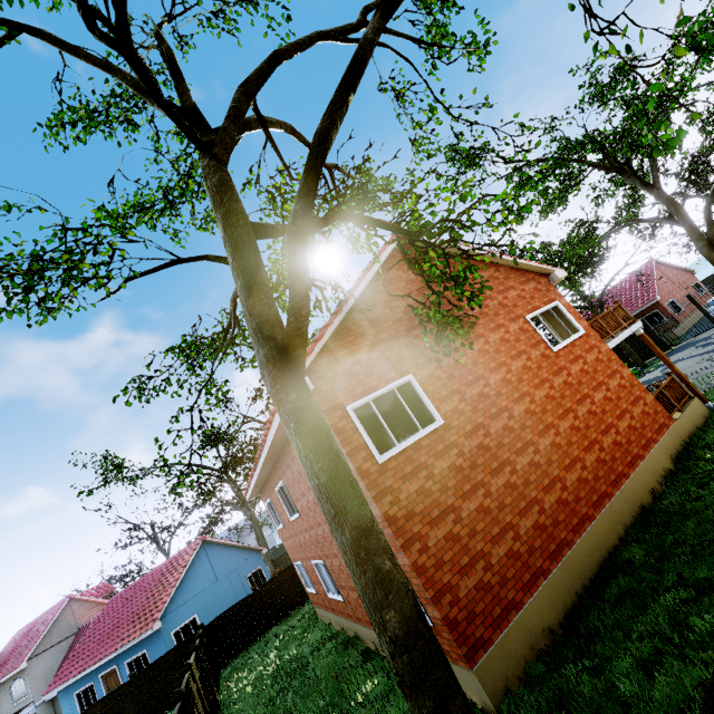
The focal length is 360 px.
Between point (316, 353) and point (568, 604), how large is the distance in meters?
7.31

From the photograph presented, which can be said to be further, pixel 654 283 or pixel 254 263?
pixel 654 283

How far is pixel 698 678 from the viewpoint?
468cm

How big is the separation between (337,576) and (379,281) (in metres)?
9.22

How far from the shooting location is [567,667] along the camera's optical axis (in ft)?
19.1

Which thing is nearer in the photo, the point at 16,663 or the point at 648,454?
the point at 648,454

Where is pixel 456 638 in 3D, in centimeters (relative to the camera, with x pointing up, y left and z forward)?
(-498, -177, 631)

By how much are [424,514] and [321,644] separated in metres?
9.62

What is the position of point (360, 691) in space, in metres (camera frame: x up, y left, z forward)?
(-8.32, -0.10, 8.89)

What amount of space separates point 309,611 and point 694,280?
46.2 meters

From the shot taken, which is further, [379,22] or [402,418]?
[402,418]

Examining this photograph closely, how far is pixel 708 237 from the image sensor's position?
1484 centimetres

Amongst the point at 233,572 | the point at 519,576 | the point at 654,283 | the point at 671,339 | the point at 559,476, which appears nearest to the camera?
the point at 519,576

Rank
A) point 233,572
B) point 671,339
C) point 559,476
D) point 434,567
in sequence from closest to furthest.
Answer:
point 434,567
point 559,476
point 233,572
point 671,339

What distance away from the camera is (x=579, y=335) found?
38.4ft

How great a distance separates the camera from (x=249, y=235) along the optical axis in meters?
5.32

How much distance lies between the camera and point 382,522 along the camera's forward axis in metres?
7.06

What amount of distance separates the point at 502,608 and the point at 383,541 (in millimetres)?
4225

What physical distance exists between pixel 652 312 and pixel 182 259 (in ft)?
130

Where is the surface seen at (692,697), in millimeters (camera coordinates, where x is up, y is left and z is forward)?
(-4345, -4273, 4551)

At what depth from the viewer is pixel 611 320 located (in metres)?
13.1

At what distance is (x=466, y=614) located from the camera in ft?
21.5

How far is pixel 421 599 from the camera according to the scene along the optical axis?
682 centimetres
